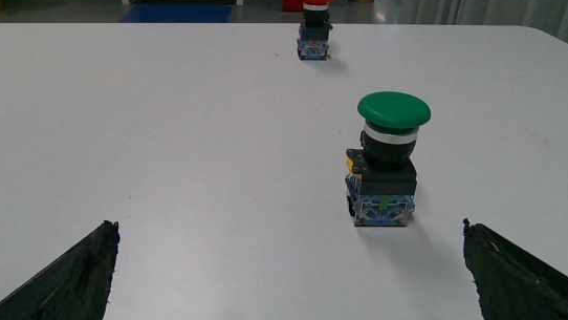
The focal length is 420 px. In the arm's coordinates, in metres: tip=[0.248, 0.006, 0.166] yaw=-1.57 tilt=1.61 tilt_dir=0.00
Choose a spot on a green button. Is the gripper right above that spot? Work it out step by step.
Green button: at (390, 160)
Going straight down, the gripper lands: below the image
Offset right in the image ≈ 0.067 m
Offset up in the image ≈ 0.116 m
Image right, in the arm's axes = (cos(yaw), sin(yaw)) = (cos(-1.57), sin(-1.57)) = (0.001, -1.000)
Image up, in the arm's axes = (-sin(yaw), cos(yaw)) = (1.000, 0.001)
Move = offset right × image right + offset up × image up = 0.067 × (0.001, -1.000) + 0.116 × (1.000, 0.001) = (0.116, -0.067) m
Target = tip + move = (0.248, 0.006) + (0.116, -0.067) = (0.364, -0.061) m
Distance to move = √(0.116² + (-0.067)²) = 0.134 m
Lined up (within 0.02 m)? 0.134 ≥ 0.02, so no
